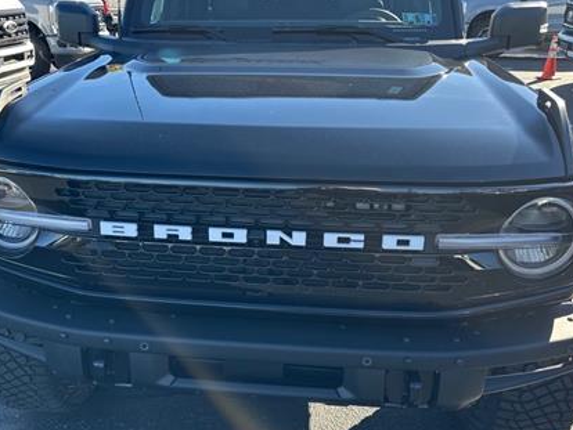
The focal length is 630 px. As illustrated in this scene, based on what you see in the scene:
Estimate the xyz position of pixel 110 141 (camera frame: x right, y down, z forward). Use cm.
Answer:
(-51, -21, 181)

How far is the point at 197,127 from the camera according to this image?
183 centimetres

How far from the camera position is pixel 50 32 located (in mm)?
9315

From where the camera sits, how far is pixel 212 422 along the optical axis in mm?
2688

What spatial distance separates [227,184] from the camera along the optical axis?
5.68 feet

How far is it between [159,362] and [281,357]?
364 mm

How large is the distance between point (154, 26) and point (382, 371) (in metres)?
2.18

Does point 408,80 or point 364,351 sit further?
point 408,80

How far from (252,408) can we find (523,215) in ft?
4.80

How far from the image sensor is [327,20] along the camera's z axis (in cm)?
312

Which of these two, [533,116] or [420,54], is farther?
[420,54]

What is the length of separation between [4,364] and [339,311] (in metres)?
1.32

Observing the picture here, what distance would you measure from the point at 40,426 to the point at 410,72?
2066 millimetres

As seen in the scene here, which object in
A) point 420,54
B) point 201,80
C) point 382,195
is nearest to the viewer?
point 382,195

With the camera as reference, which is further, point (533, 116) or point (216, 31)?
point (216, 31)

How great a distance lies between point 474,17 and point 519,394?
1129 cm

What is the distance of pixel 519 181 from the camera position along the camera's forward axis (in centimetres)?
177

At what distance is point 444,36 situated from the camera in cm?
314

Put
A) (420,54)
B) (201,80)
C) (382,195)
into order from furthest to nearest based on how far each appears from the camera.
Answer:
1. (420,54)
2. (201,80)
3. (382,195)

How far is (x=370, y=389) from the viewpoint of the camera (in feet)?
6.07

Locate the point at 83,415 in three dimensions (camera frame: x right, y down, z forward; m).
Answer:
(-0.87, 0.86, 2.68)

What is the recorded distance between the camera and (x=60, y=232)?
1.86 m

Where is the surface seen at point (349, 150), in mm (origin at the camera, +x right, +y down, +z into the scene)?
(172, -180, 1764)
